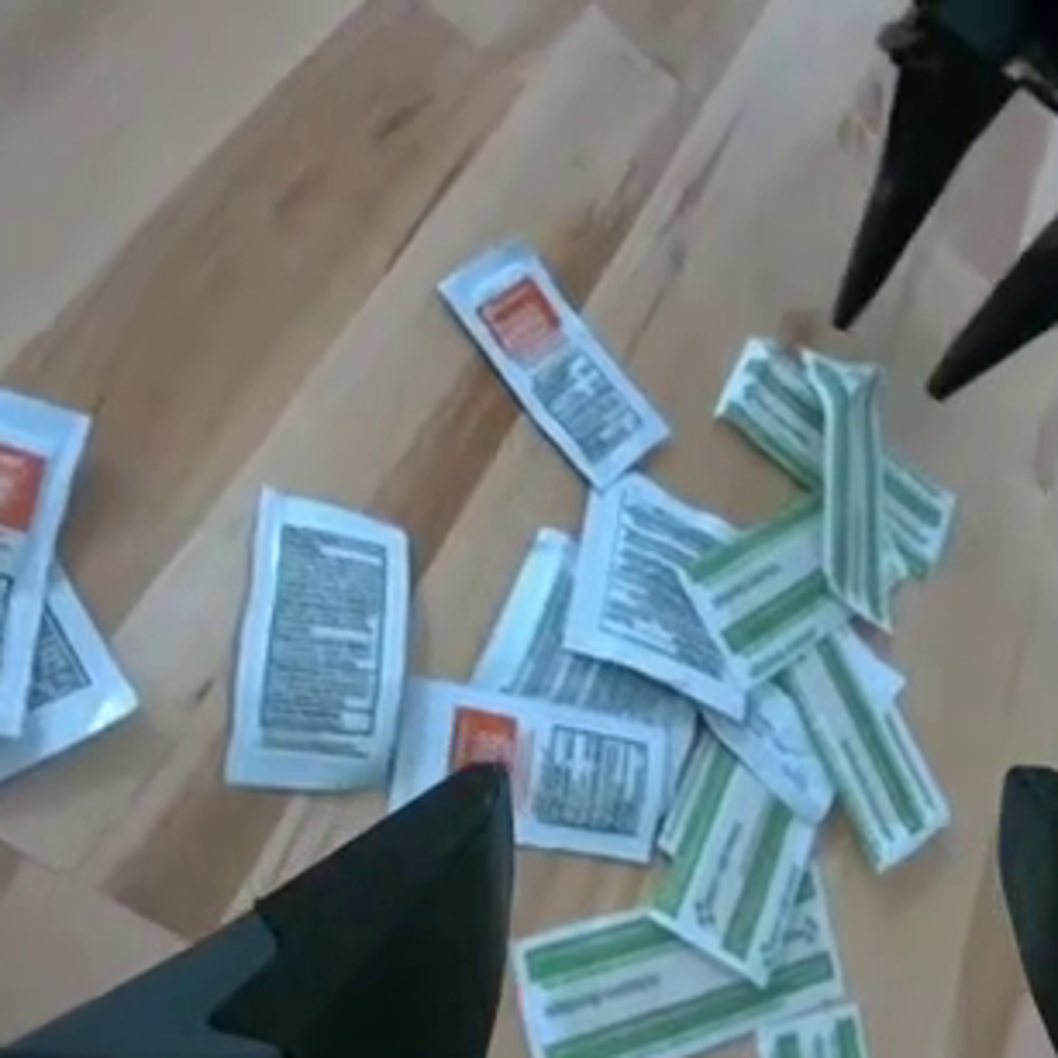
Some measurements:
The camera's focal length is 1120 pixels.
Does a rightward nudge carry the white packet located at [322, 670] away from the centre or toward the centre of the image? Toward the centre.
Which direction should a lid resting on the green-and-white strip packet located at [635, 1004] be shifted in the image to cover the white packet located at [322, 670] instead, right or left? Left.
